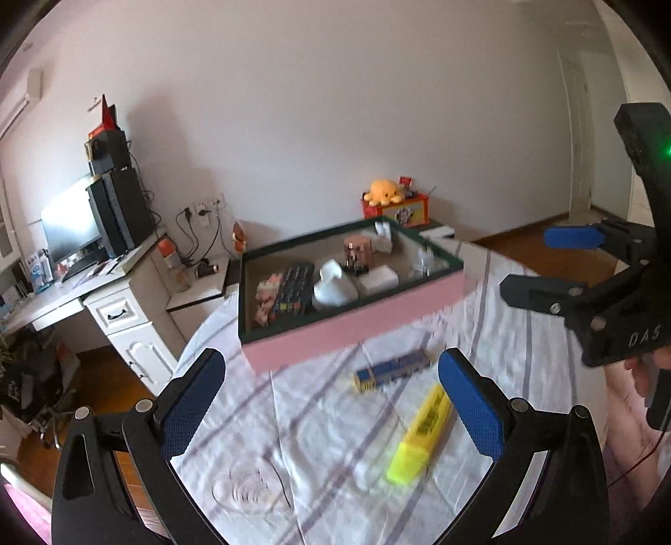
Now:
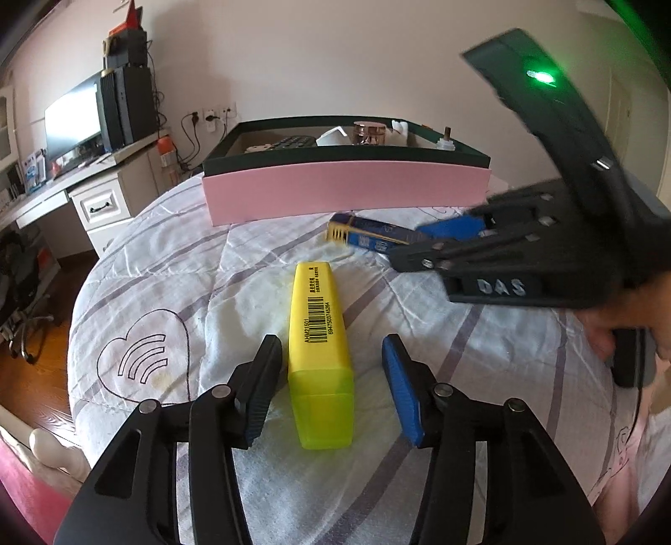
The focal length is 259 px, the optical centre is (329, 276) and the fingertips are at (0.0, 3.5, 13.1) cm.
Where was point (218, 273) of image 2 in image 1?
[278, 422]
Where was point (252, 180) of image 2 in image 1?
[281, 344]
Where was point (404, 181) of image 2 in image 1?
[395, 311]
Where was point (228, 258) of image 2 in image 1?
[280, 409]
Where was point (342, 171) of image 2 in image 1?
[348, 320]
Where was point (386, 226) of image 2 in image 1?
[393, 361]
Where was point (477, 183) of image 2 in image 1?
[456, 285]
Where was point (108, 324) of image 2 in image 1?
[209, 467]
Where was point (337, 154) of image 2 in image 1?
[343, 309]
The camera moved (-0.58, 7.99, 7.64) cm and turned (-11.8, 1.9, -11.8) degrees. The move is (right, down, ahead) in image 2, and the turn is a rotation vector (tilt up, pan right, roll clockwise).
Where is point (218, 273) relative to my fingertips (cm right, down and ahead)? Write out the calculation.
In image 1: (278, 422)
Lens distortion: too large to triangulate
Estimated depth ≈ 15.6 cm
Right of the camera ≈ -7.1 cm
Down from the camera ≈ -0.2 cm
From the fingertips = (right, down, depth) - fingertips = (-7.1, -0.2, 15.6) - (0.0, 3.5, 13.1) = (-7.1, -3.7, 2.5) cm
Is that point where the fingertips would close? no
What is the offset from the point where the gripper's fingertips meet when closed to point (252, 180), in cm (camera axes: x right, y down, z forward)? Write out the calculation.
In image 1: (281, 344)
Lens distortion: too large to triangulate
Estimated depth ≈ 19.0 cm
Right of the camera ≈ -6.1 cm
Down from the camera ≈ -7.6 cm
From the fingertips = (right, down, depth) - fingertips = (-6.1, -7.6, 19.0) - (0.0, 3.5, 13.1) = (-6.1, -11.1, 5.9) cm
Is that point where the fingertips would close? no
